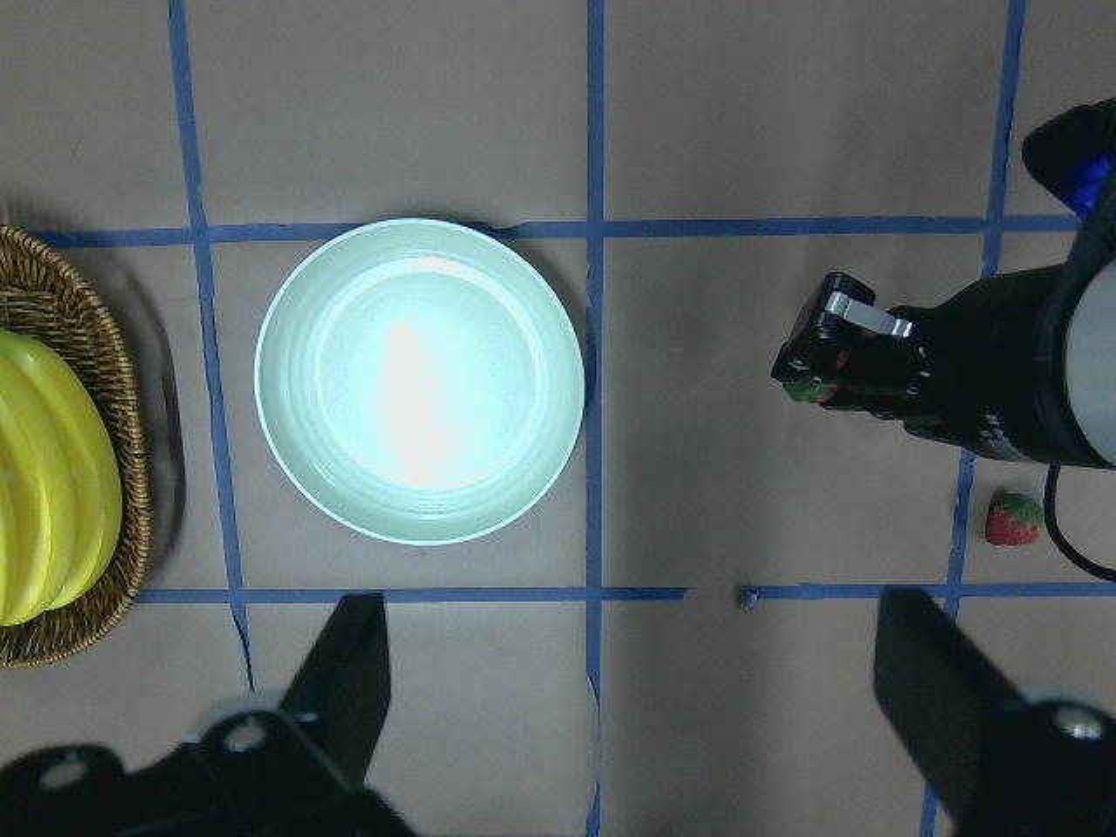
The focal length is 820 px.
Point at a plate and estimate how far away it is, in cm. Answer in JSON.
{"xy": [421, 374], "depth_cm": 49.9}
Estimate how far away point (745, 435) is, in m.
0.513
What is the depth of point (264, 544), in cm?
53.1
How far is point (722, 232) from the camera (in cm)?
48.5
